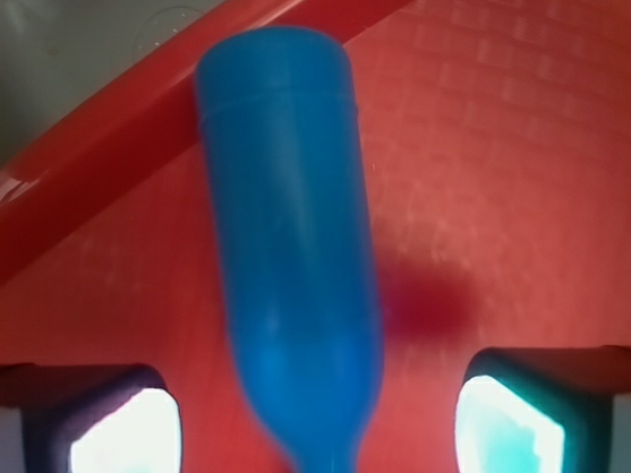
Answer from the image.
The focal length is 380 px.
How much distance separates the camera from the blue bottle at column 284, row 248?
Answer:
Roughly 9.1 centimeters.
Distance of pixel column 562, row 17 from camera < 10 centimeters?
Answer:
No.
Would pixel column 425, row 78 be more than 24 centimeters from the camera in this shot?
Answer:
No.
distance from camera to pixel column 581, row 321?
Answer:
I'd say 13.0 centimeters.
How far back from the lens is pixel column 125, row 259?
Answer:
Around 12.4 centimeters.
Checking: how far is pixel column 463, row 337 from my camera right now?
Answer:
Pixel column 463, row 337 sits about 12.8 centimeters away.
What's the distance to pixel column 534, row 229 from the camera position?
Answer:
12.9 centimeters, roughly.
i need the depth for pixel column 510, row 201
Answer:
12.8 centimeters.
